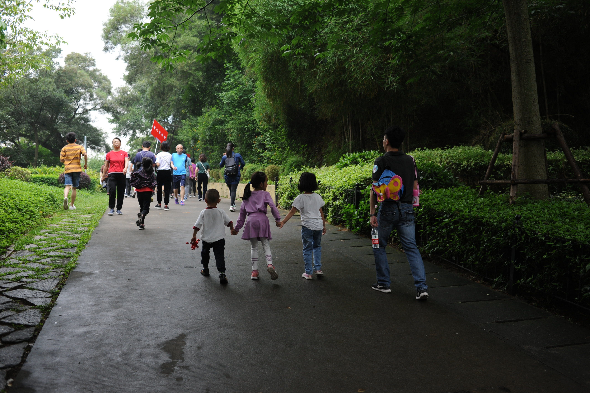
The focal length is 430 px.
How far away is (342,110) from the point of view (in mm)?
11273

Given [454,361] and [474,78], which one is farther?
[474,78]

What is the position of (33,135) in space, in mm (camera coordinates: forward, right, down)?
(42781, -25787, -5991)

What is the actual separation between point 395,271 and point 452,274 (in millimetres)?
655

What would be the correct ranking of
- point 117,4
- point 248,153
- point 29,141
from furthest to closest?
point 29,141 → point 117,4 → point 248,153

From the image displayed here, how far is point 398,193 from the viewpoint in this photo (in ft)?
14.3

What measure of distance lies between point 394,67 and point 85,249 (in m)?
7.05

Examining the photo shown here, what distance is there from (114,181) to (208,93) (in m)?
18.5

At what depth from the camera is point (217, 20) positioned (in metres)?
24.9

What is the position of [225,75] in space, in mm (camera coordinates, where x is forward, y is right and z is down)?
(26016, -4158, -7257)

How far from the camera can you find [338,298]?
169 inches

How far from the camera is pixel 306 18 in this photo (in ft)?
25.0

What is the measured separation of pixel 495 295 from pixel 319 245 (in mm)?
1955

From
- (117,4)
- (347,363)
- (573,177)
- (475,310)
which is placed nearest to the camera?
(347,363)

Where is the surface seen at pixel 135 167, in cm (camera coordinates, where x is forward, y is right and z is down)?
(980, -361, -66)

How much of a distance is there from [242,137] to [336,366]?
19584mm

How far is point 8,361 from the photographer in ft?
9.00

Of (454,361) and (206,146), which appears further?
(206,146)

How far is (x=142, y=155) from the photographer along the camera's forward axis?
9.89 metres

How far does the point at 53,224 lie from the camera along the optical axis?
26.3 feet

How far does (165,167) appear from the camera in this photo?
11070mm

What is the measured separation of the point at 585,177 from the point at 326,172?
5.24 meters
